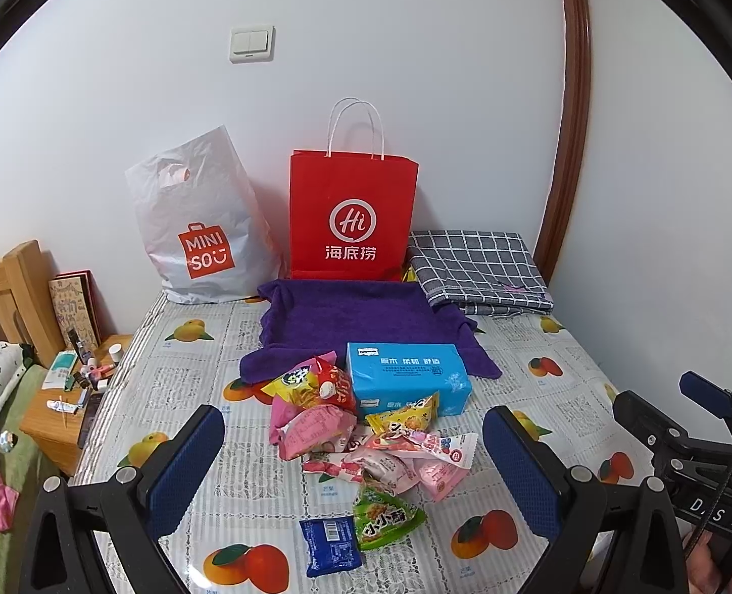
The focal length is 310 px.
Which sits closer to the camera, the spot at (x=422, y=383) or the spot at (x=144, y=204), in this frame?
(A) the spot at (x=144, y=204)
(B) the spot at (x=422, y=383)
(B) the spot at (x=422, y=383)
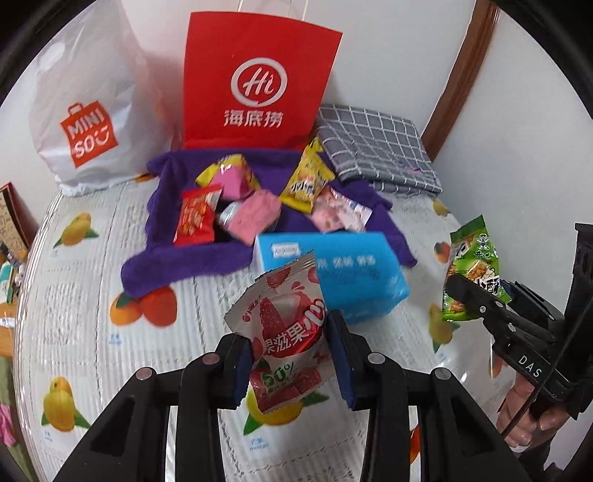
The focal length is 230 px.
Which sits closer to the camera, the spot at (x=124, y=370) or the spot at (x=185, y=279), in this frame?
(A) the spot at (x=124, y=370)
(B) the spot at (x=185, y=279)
(A) the spot at (x=124, y=370)
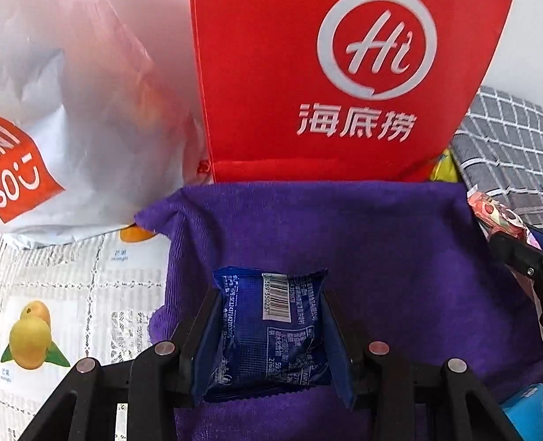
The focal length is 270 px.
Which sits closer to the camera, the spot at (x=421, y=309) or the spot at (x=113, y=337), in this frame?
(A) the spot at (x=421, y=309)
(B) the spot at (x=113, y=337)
(B) the spot at (x=113, y=337)
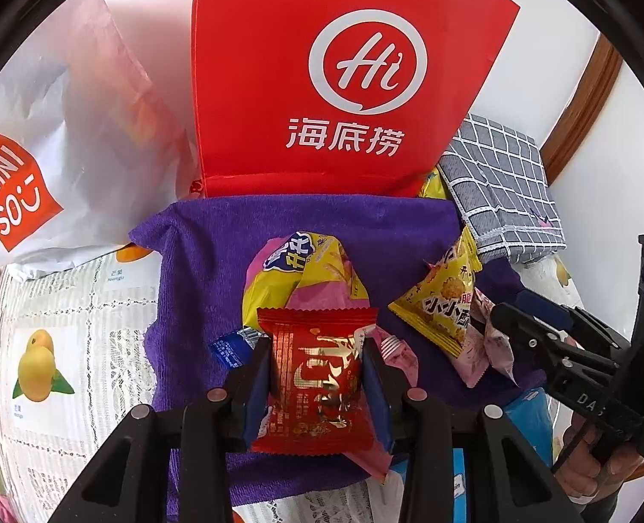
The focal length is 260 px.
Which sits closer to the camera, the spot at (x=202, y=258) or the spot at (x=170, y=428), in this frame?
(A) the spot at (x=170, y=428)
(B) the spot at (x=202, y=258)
(A) the spot at (x=170, y=428)
